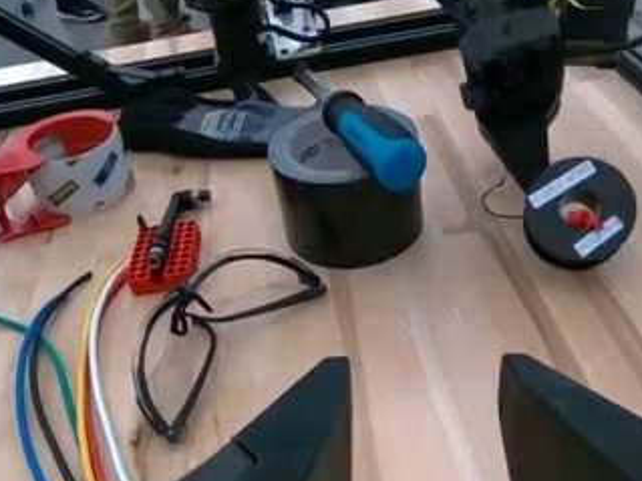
measured depth of pixel [325, 282]: 45.6 centimetres
line length pixel [325, 282] to pixel [361, 393]: 10.3 centimetres
range pixel [164, 455] to pixel [230, 204]: 24.4 centimetres
pixel [123, 79] or pixel [361, 393] in front: pixel [361, 393]
nearer item, pixel [230, 204] vs pixel [246, 399]: pixel [246, 399]
measured depth of pixel [164, 455]: 36.1 centimetres
